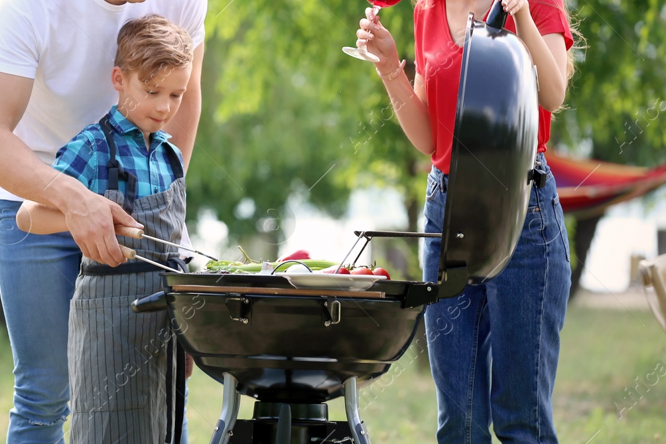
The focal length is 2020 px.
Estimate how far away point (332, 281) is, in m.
3.736
